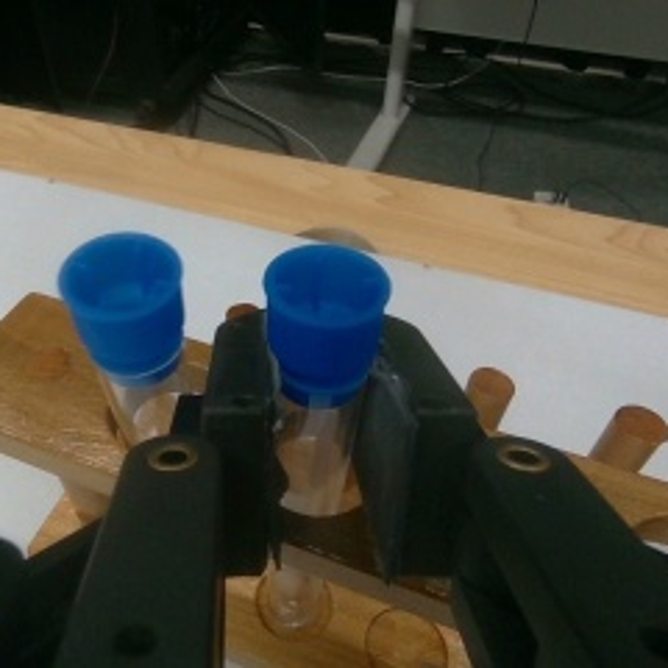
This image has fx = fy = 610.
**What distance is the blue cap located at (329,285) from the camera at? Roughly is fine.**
~0.07 metres

